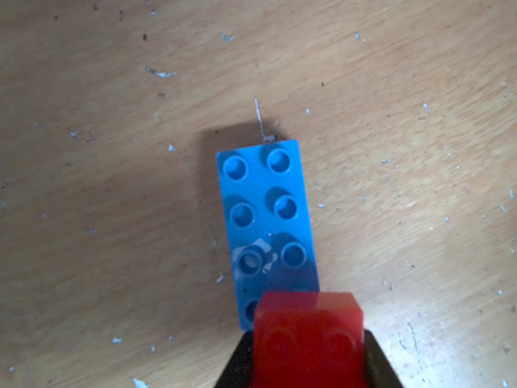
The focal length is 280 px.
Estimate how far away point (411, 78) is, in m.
0.130
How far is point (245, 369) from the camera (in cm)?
7.5
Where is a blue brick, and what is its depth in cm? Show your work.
Position in the image: (262, 188)
Edges: (228, 241), (311, 229)
Apparent span = √((311 − 228)² + (241 − 229)²) = 84 px
Actual span ≈ 3.1 cm
Depth = focal length × actual span / apparent span = 280 × 3.1 / 84 = 10.3 cm
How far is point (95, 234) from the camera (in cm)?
12.3
